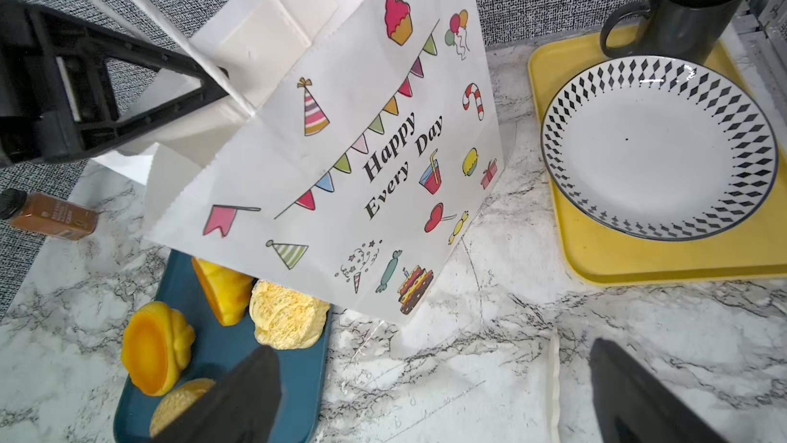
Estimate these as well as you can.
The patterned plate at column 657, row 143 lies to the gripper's right.
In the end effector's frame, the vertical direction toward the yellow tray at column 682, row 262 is down.
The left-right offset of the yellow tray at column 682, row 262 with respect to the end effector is 23.9 cm right.
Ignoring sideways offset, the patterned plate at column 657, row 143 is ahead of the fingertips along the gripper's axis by 28.0 cm.
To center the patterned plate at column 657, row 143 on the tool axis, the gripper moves 24.8 cm right and 3.6 cm down.
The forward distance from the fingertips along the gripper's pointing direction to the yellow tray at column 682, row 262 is 18.5 cm.
